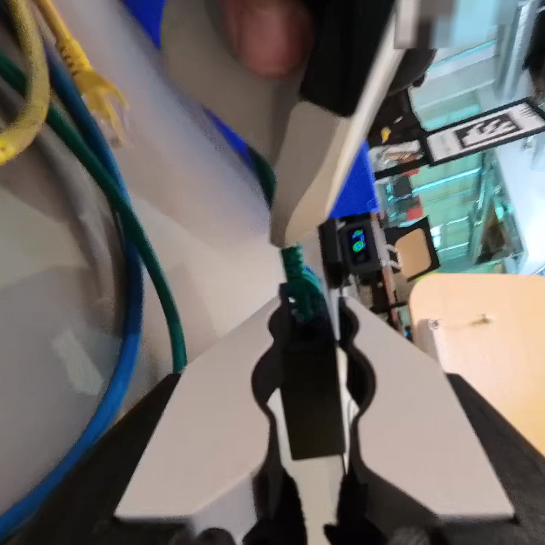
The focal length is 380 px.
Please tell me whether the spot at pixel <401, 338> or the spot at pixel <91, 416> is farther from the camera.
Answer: spot at pixel <91, 416>
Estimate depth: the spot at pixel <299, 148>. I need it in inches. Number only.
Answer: 4.2
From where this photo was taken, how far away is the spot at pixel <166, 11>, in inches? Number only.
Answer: 4.5
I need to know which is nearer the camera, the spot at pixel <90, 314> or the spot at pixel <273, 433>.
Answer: spot at pixel <273, 433>
